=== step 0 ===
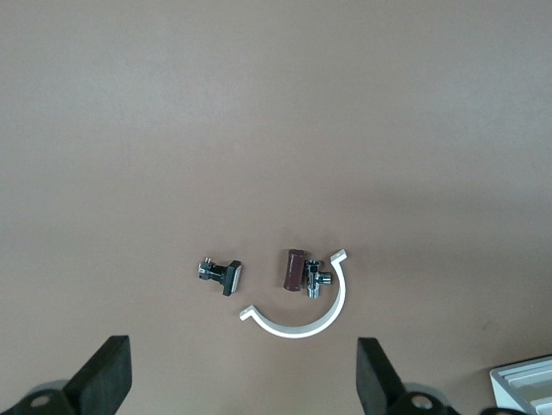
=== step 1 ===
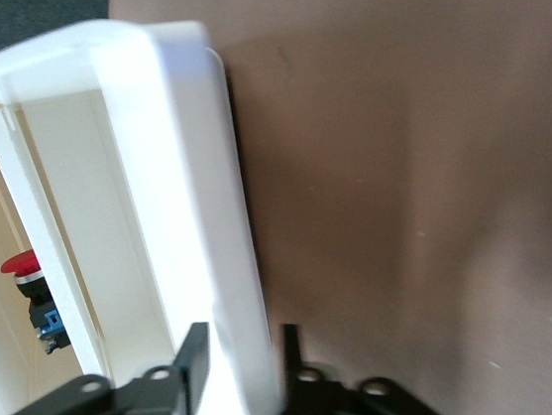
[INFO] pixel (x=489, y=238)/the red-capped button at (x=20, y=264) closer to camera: pixel (x=489, y=238)
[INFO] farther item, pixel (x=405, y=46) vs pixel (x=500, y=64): pixel (x=405, y=46)
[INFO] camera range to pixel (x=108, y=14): 23.3 in
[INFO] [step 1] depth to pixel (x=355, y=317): 8.8 in
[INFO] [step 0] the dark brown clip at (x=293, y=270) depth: 23.3 in
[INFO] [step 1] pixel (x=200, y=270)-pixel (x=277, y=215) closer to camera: pixel (x=200, y=270)
